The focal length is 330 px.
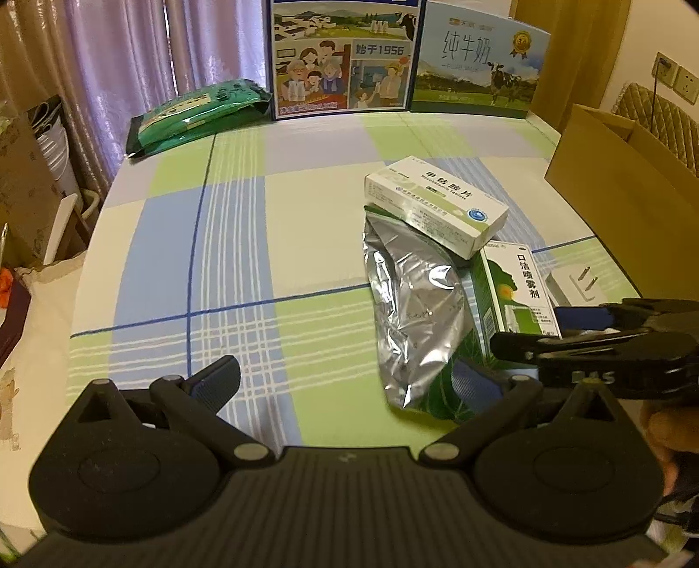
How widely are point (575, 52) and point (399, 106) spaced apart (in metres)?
0.626

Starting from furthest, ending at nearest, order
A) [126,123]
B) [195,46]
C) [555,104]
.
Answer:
[126,123] → [195,46] → [555,104]

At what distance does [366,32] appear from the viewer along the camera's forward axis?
0.361 meters

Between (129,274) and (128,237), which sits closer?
(129,274)

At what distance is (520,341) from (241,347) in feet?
0.624

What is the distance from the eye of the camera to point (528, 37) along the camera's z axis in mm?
388

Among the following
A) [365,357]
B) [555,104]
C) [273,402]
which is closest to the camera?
[273,402]

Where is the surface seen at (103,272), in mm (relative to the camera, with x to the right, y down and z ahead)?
(-241, -7, 257)

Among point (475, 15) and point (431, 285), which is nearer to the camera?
point (431, 285)

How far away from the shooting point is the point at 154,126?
0.359 m

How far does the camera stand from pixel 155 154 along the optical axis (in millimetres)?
378

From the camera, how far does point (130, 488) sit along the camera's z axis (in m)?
0.041

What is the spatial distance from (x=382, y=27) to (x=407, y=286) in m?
0.386

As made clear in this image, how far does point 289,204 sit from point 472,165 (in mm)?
250

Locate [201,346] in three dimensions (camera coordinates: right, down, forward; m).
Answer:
(-0.110, 0.051, 0.224)

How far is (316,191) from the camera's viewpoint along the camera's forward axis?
0.339 metres

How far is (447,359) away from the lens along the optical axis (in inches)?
7.18

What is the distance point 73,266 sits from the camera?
0.586m

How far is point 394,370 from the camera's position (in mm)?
191

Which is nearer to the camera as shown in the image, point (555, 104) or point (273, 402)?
point (273, 402)

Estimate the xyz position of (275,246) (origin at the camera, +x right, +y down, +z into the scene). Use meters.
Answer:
(-0.064, -0.030, 0.289)

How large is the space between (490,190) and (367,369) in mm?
276

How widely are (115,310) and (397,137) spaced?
0.404 metres
